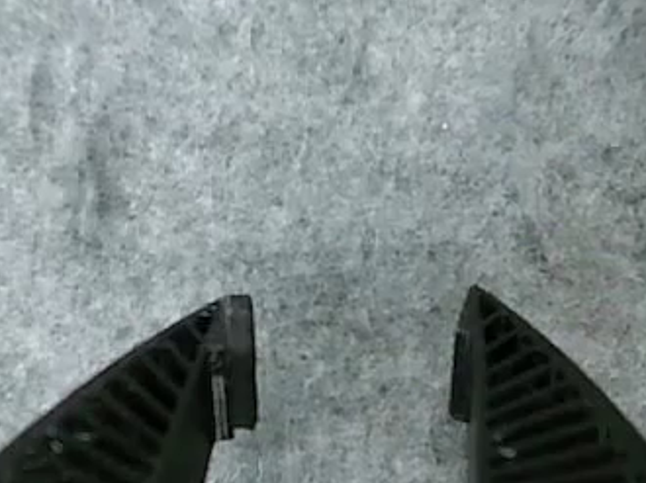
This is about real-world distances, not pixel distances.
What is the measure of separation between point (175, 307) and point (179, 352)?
1.27 inches

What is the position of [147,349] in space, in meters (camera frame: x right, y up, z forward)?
(-0.023, -0.014, 0.119)

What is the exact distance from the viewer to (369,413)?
0.16m

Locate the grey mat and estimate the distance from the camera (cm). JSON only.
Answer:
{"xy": [275, 12], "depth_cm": 14.9}

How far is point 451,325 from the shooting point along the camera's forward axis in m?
0.16

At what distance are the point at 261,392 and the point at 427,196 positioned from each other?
44 millimetres

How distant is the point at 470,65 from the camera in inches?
6.09

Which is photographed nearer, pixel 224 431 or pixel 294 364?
pixel 224 431

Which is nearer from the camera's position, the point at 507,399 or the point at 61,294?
the point at 507,399

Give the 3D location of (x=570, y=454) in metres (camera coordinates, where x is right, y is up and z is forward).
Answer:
(0.027, -0.023, 0.099)

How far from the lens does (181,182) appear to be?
0.489 feet

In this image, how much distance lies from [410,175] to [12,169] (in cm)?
6.7

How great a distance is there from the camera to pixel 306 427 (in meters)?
0.16

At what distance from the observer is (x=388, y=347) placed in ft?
0.51

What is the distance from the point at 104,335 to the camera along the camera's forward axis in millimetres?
149

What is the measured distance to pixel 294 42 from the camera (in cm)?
15.0

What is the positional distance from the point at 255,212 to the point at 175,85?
0.03m
